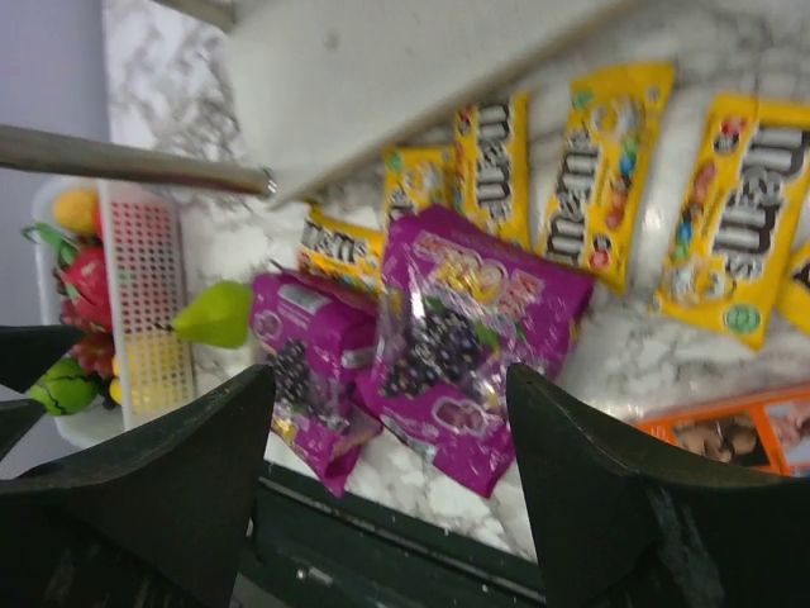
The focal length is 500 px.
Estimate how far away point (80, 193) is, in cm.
61.0
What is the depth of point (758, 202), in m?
0.247
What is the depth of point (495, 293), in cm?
29.8
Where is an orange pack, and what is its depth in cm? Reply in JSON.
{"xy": [757, 431], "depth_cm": 25.4}
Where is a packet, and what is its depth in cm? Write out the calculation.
Location: (616, 101)
Opposite edges: (562, 159), (645, 178)
Apparent size = √((645 − 562)² + (178 − 159)²) = 85 px
Actual size ≈ 5.1 cm
Depth = focal length × actual size / apparent size = 500 × 5.1 / 85 = 30.0 cm
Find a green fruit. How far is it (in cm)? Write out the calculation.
Location: (215, 319)
Opposite edges: (208, 344), (215, 283)
Apparent size = √((215 − 208)² + (344 − 283)²) = 61 px
Actual size ≈ 6.3 cm
Depth = focal length × actual size / apparent size = 500 × 6.3 / 61 = 51.6 cm
